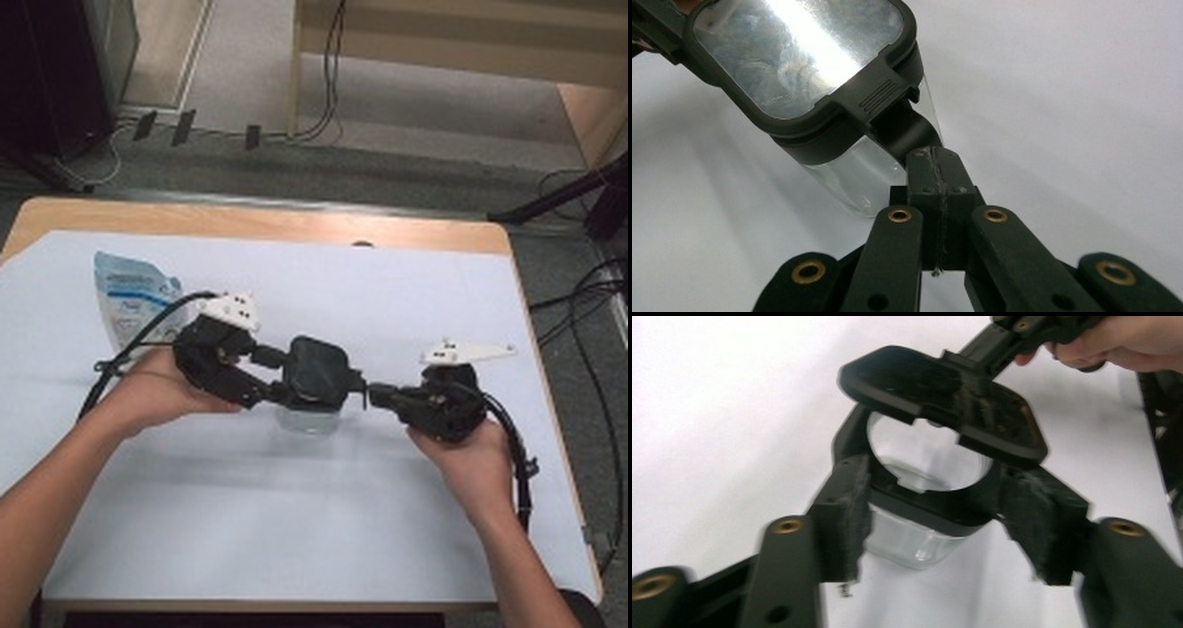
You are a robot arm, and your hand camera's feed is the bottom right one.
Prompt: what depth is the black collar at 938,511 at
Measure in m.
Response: about 0.11 m

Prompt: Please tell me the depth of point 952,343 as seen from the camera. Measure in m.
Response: about 0.31 m

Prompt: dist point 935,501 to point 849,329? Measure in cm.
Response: about 25 cm

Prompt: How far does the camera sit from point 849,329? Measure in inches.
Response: about 11 in

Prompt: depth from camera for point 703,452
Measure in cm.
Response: about 19 cm

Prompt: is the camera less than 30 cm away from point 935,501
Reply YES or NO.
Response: YES

